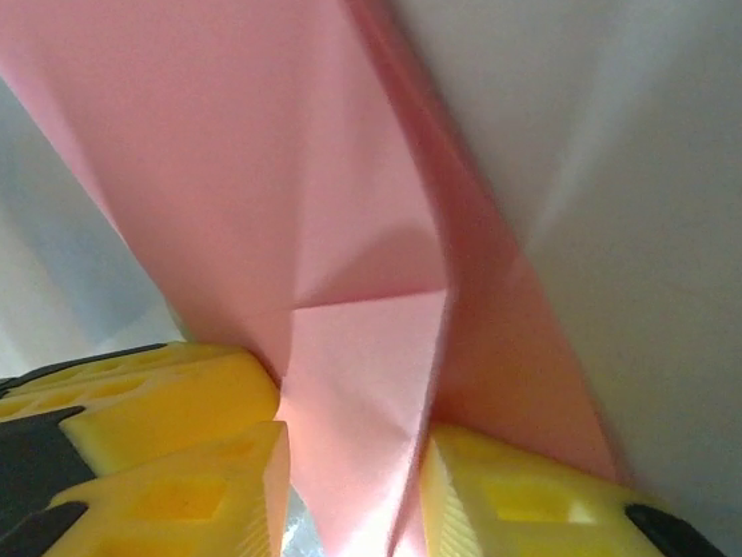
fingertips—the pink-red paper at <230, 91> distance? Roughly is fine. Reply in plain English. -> 64 mm, roughly.
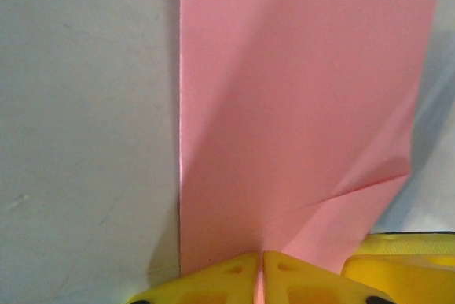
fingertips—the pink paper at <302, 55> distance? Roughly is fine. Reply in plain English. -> 62 mm, roughly.
